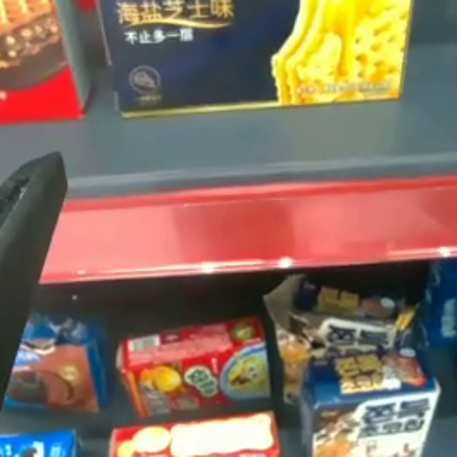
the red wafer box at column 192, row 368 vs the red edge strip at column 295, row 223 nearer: The red edge strip.
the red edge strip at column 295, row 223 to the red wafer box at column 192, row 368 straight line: 36 cm.
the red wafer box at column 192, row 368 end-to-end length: 15 cm.
